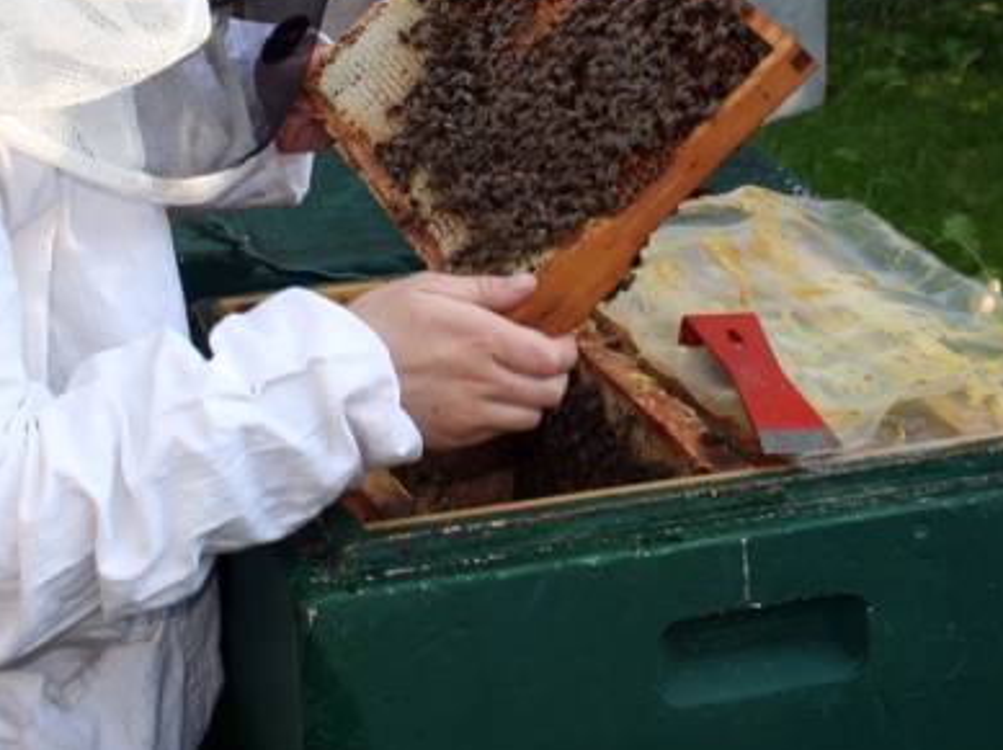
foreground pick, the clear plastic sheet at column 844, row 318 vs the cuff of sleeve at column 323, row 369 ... The cuff of sleeve
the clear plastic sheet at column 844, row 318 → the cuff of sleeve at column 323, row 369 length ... 48 centimetres
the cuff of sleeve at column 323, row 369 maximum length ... 12 centimetres
